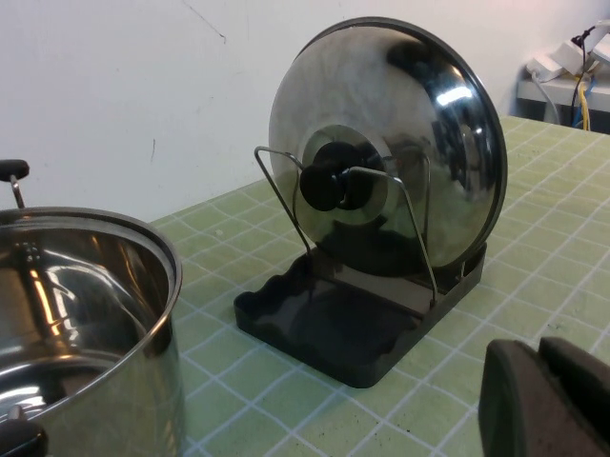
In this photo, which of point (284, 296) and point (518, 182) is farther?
point (518, 182)

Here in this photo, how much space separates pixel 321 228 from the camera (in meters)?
0.518

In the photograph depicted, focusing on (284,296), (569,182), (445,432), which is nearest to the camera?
(445,432)

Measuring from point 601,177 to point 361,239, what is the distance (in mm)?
462

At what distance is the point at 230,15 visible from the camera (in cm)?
64.9

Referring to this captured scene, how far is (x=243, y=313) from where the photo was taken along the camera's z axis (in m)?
0.503

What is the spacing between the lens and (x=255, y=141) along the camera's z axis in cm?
74.7

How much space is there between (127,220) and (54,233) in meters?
0.061

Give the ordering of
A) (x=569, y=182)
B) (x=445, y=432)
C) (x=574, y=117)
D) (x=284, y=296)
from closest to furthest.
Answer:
(x=445, y=432) < (x=284, y=296) < (x=569, y=182) < (x=574, y=117)

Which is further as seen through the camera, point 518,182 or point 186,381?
point 518,182

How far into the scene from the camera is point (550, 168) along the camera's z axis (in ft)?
2.680

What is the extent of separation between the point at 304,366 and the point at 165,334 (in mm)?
169

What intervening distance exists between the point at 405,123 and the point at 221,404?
24.7cm

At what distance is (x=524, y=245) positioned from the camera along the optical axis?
0.623 meters

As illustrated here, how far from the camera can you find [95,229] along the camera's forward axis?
41.2 centimetres

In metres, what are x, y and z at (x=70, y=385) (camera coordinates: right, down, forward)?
(-0.177, 0.114, 0.444)

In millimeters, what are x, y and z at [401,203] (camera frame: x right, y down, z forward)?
(78, -26, 449)

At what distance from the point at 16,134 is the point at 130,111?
115mm

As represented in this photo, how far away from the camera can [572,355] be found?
0.101 meters

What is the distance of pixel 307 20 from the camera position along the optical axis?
0.729 metres

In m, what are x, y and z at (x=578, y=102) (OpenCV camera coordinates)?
(0.542, -0.264, 1.138)

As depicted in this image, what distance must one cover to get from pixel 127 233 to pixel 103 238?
0.023 m
